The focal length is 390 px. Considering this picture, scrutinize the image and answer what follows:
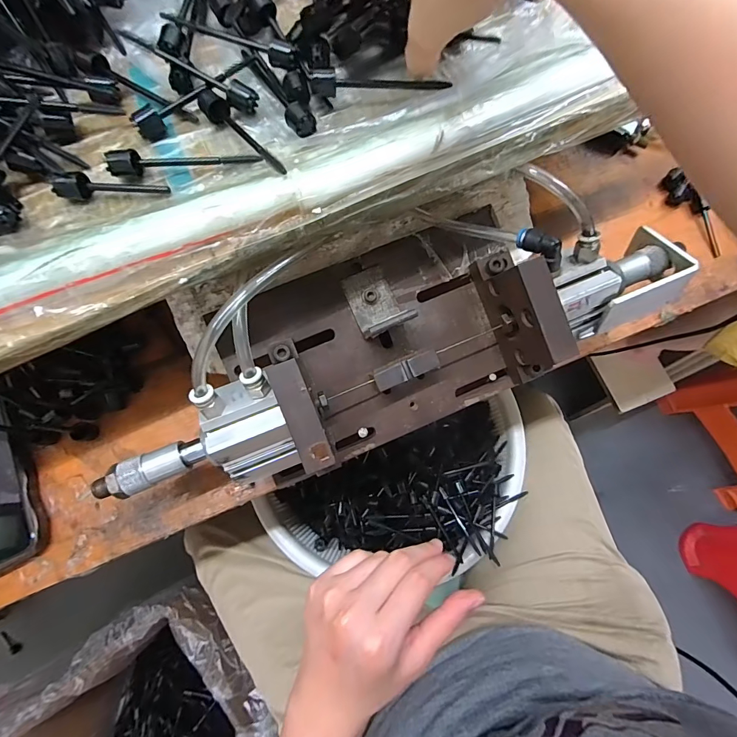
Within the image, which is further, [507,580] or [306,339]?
[507,580]

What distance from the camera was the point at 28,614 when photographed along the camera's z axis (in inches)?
36.68

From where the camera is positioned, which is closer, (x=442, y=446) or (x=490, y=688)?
(x=490, y=688)

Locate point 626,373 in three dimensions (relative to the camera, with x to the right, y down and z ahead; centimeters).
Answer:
(58.5, 1.0, 89.3)

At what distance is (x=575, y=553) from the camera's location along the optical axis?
0.438 meters

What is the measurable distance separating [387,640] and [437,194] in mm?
267

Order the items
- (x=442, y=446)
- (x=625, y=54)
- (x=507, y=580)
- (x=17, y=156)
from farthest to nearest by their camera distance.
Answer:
(x=442, y=446) > (x=507, y=580) > (x=17, y=156) > (x=625, y=54)

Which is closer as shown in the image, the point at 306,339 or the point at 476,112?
the point at 476,112

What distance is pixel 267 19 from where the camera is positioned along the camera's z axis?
25.0 cm

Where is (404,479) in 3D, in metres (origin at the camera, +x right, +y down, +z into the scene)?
(0.045, 0.138, 0.487)

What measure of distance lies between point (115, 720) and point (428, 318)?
892 mm

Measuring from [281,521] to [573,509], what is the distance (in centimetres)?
35.6

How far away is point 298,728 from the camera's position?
24.9 centimetres

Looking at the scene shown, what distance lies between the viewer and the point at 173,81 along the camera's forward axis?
246mm

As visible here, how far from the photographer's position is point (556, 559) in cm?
43.9

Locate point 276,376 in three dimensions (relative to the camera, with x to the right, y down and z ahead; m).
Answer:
(-0.055, 0.005, 0.237)

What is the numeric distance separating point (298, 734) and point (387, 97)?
0.410 m

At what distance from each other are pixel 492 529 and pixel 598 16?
0.456m

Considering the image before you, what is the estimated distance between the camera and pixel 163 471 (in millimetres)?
264

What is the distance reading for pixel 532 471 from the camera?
0.501 metres

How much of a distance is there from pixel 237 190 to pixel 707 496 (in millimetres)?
1281

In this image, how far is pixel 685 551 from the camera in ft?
3.229

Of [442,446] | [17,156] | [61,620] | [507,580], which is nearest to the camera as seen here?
[17,156]
